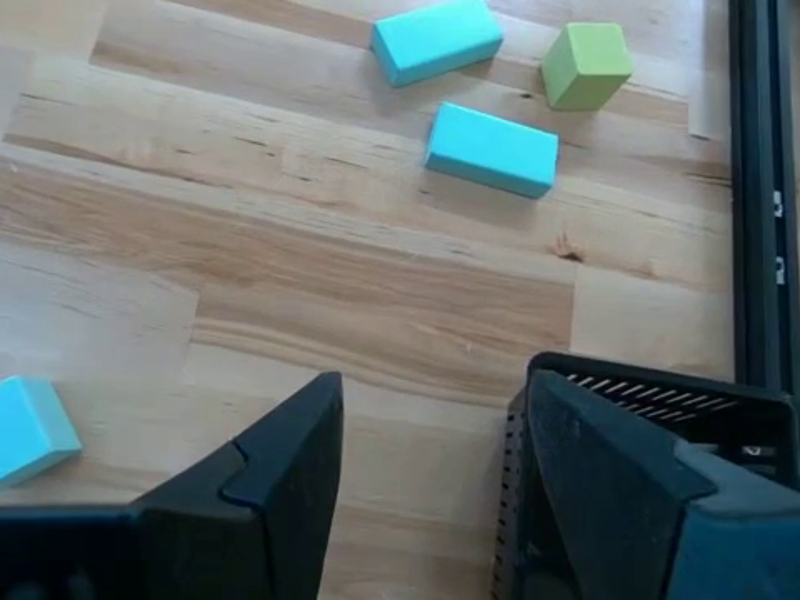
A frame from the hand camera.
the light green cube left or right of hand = right
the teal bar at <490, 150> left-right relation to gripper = right
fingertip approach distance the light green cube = 19 centimetres
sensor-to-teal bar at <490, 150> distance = 26 centimetres
